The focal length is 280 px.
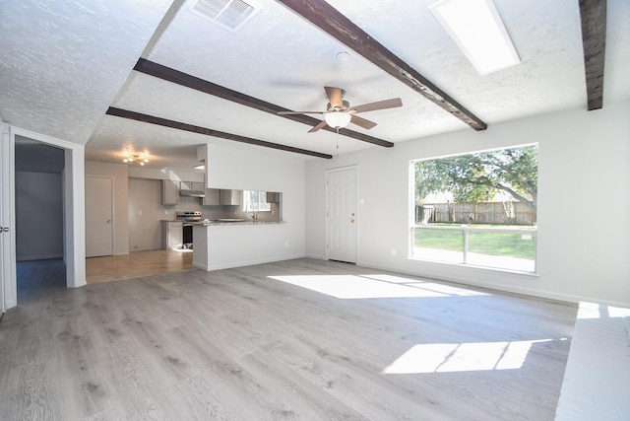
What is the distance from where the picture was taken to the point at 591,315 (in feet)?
10.0

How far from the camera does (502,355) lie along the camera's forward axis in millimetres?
2270

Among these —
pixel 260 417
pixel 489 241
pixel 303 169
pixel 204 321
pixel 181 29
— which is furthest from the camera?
pixel 303 169

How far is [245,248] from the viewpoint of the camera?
596cm

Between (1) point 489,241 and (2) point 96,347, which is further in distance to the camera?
(1) point 489,241

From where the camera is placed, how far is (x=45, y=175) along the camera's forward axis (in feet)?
23.0

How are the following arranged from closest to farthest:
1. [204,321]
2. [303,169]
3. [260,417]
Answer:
1. [260,417]
2. [204,321]
3. [303,169]

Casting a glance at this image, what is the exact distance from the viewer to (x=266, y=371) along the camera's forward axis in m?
2.04

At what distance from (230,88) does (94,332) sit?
273 centimetres

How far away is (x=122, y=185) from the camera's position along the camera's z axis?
7.28 meters

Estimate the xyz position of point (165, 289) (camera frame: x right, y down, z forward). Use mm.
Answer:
(-2202, 1163, 4137)

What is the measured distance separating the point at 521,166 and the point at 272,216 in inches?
192

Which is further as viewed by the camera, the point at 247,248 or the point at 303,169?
the point at 303,169

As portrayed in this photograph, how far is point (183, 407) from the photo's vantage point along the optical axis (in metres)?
1.65

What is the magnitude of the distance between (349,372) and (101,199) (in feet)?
25.0

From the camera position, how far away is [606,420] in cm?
154

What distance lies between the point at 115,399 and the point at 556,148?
521 centimetres

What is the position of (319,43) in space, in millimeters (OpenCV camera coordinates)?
(34, -1269, 2137)

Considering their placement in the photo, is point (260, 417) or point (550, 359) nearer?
point (260, 417)

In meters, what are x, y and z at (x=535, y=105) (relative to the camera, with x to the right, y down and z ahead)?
(2.72, -1.29, 3.46)

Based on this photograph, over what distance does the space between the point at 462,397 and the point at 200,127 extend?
14.6 ft

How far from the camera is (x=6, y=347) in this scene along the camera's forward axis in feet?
7.79

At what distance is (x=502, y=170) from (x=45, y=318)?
6.16 meters
